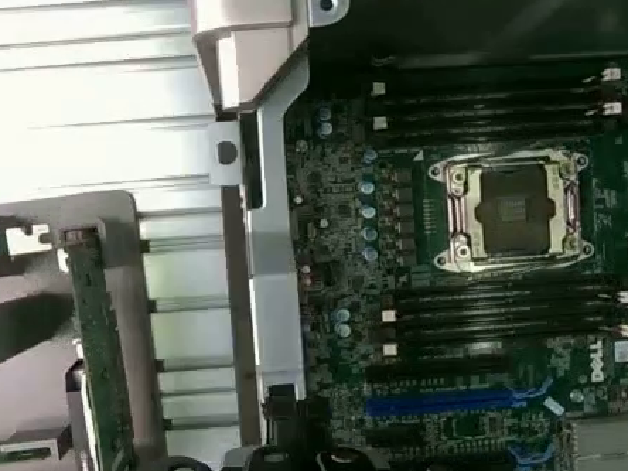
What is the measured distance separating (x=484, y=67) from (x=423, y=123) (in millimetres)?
53

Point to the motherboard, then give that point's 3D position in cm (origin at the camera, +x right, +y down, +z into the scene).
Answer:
(490, 362), at (11.1, 8.1, 36.3)

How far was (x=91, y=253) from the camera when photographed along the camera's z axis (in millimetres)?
302

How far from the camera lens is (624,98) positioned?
0.361 metres

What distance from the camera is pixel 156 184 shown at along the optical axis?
0.359 meters

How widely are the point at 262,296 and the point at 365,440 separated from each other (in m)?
0.199

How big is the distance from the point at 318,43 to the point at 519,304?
207 mm

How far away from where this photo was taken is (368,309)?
356 millimetres

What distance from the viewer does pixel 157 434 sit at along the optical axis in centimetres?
35.7

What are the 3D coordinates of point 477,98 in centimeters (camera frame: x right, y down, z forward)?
(10.2, -8.6, 36.0)

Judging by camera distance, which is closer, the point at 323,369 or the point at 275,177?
the point at 275,177

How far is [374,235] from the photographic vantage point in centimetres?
35.6

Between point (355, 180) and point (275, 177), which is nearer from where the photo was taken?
point (275, 177)

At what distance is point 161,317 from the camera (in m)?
0.359

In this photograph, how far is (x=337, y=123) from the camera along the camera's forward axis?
35.3cm

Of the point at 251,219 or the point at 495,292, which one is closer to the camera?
the point at 251,219

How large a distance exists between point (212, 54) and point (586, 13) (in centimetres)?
18.5

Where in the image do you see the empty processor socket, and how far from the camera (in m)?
[516,210], 0.363 m

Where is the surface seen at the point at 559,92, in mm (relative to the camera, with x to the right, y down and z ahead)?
(154, -90, 364)
